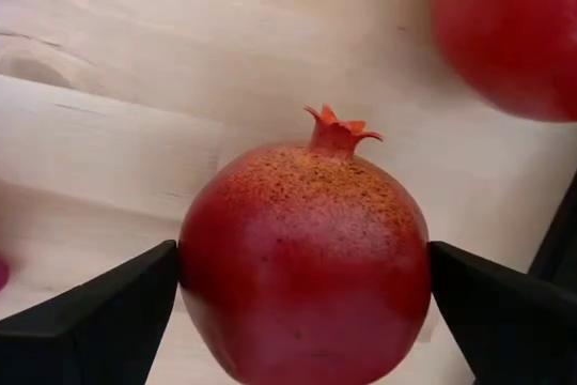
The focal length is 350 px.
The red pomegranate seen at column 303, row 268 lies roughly 0.030 m from the fingertips.
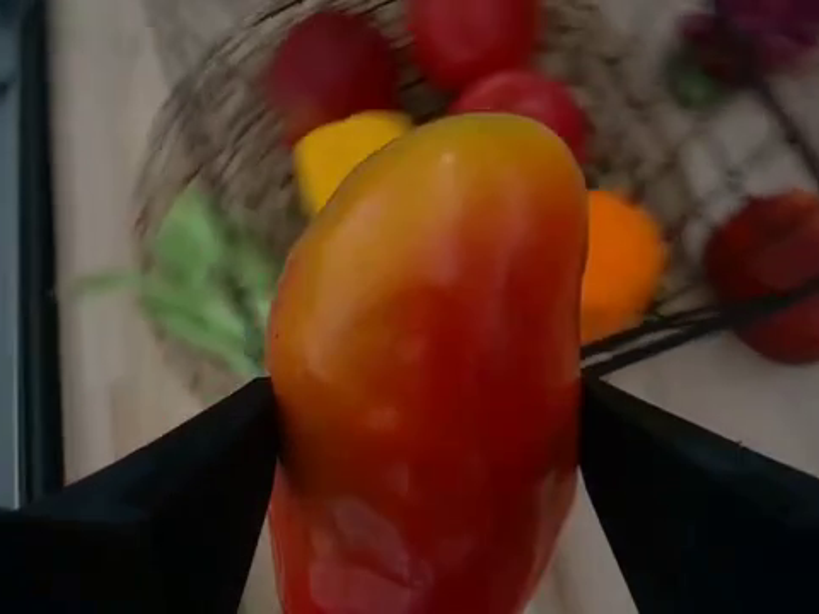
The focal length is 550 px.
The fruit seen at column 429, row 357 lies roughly 0.027 m from the fingertips.
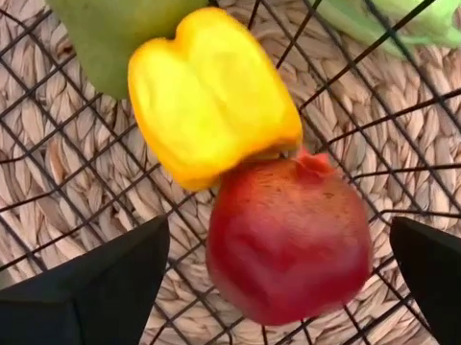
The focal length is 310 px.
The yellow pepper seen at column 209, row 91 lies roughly 0.058 m from the fingertips.
